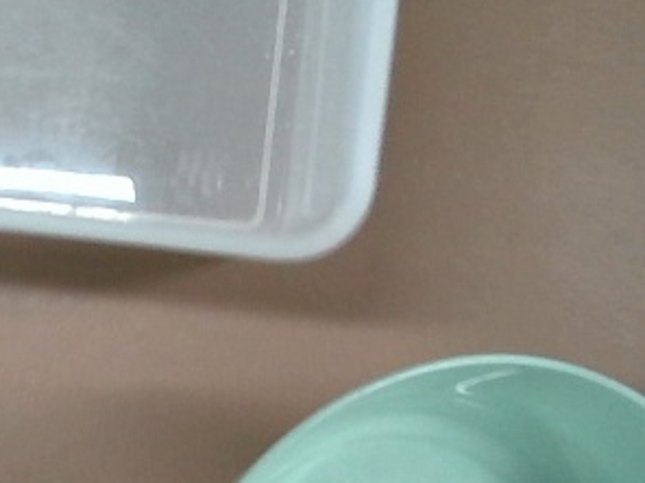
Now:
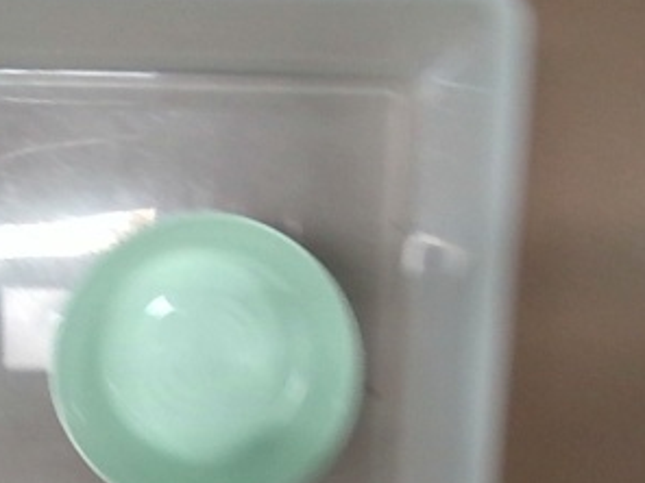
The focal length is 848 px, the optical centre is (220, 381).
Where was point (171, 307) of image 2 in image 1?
out of view
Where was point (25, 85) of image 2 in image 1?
out of view
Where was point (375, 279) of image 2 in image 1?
out of view
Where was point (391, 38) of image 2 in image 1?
out of view
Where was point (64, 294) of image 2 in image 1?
out of view
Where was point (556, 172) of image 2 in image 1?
out of view
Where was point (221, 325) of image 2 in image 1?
out of view
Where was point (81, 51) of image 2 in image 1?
out of view
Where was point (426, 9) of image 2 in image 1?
out of view
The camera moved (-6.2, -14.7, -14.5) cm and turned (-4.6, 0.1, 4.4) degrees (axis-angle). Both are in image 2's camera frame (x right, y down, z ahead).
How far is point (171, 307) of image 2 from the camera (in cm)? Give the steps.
Match in image 1: out of view, so can't triangulate
Depth ≈ 36.8 cm
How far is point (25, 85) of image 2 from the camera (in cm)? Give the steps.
Match in image 1: out of view, so can't triangulate
Depth ≈ 35.5 cm
